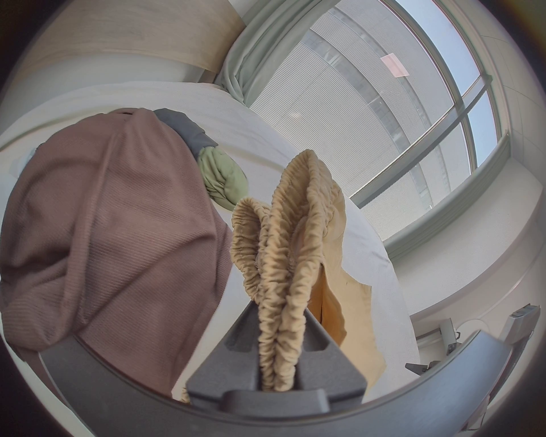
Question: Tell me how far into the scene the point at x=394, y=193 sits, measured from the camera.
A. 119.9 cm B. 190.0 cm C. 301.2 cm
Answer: A

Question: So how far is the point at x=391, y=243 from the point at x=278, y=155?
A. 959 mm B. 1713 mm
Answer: B

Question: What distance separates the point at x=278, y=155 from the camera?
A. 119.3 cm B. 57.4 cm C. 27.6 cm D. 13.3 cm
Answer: B

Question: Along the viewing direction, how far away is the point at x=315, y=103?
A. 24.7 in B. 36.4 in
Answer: B

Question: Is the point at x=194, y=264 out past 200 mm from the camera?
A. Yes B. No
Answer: B

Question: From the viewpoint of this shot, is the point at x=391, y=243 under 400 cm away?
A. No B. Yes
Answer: B

